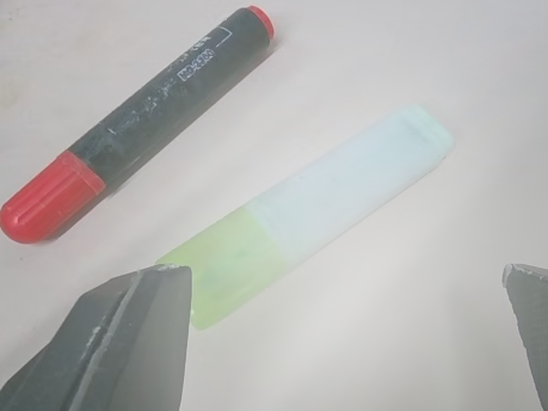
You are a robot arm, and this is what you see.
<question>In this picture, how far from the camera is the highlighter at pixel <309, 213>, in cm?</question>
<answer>~13.8 centimetres</answer>
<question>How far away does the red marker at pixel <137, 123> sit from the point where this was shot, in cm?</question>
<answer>~15.3 centimetres</answer>
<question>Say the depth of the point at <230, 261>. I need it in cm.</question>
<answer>~12.8 centimetres</answer>
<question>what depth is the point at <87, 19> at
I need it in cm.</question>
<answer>~19.2 centimetres</answer>
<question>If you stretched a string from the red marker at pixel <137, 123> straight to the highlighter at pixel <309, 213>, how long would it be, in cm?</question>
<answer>~6.3 centimetres</answer>
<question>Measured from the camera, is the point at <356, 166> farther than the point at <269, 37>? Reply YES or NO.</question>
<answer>NO</answer>
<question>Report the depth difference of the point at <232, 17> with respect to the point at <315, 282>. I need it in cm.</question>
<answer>~3.2 centimetres</answer>
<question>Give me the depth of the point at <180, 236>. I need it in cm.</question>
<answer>~14.9 centimetres</answer>
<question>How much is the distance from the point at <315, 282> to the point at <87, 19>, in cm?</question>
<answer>~13.9 centimetres</answer>
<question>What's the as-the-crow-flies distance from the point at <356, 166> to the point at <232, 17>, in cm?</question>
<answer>~7.4 centimetres</answer>
